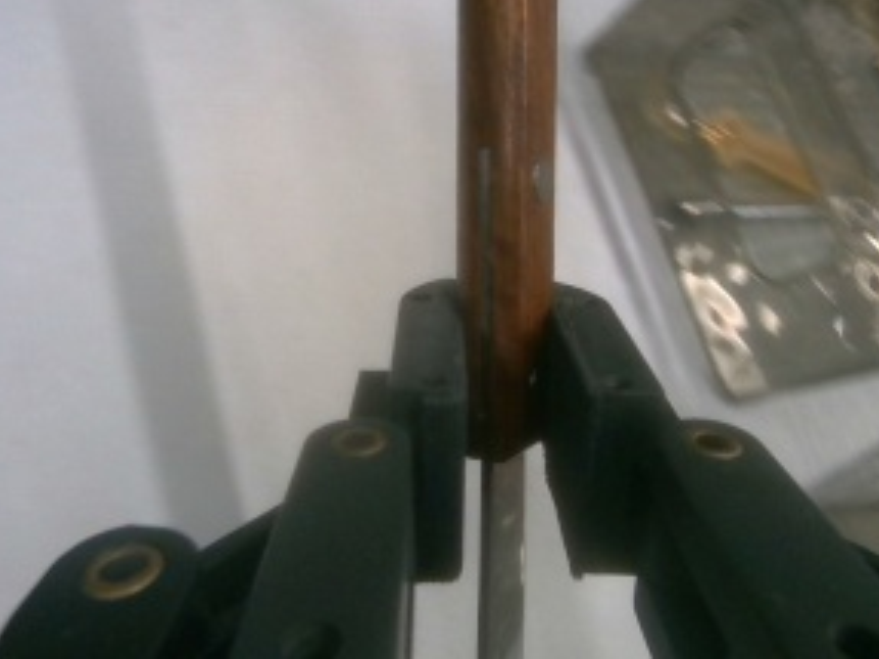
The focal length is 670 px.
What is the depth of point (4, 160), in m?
0.15
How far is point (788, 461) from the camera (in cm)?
24.0
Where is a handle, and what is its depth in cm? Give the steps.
Location: (506, 108)
Edge pixels: (460, 193), (552, 193)
Apparent span = 552 - 460 = 92 px
Real span ≈ 1.2 cm
Depth = focal length · real span / apparent span = 670 · 1.2 / 92 = 8.7 cm
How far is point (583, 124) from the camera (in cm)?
24.9
